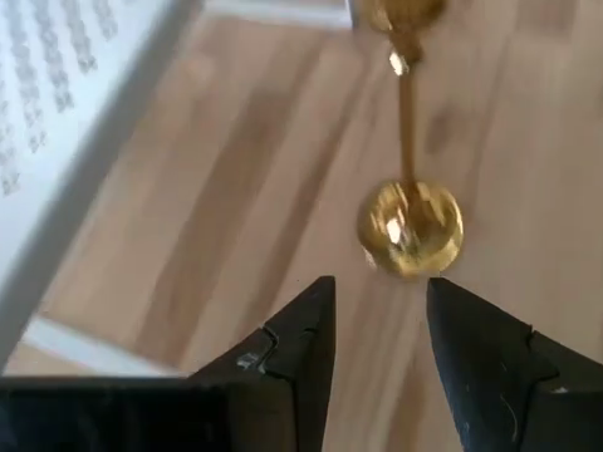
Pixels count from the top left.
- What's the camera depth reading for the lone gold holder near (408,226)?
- 10.0 in.
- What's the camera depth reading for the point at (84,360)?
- 11.4 in.
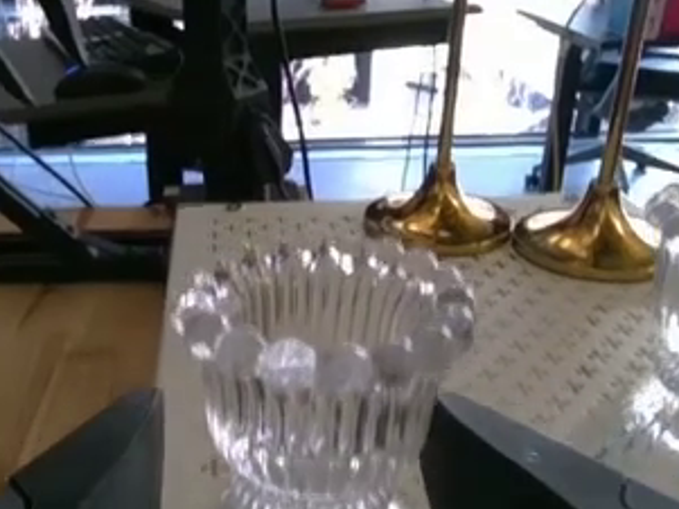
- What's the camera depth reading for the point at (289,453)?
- 3.7 in.
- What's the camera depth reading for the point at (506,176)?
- 132.7 in.
